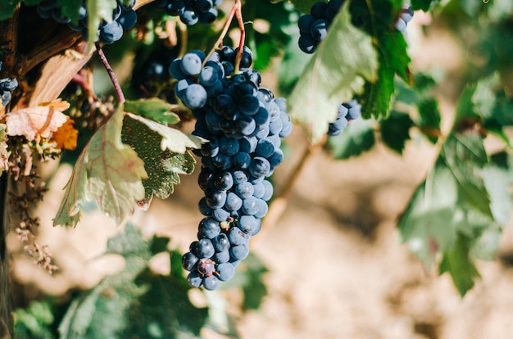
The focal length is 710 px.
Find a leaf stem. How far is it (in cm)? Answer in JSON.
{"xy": [111, 74], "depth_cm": 51.9}
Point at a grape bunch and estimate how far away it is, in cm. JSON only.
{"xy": [229, 158], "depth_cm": 51.7}
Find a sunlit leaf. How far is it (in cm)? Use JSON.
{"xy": [104, 177], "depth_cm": 48.9}
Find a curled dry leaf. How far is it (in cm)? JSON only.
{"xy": [37, 119], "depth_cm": 52.7}
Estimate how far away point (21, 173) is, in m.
0.559
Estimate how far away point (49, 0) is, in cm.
49.6
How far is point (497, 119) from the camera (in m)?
0.768
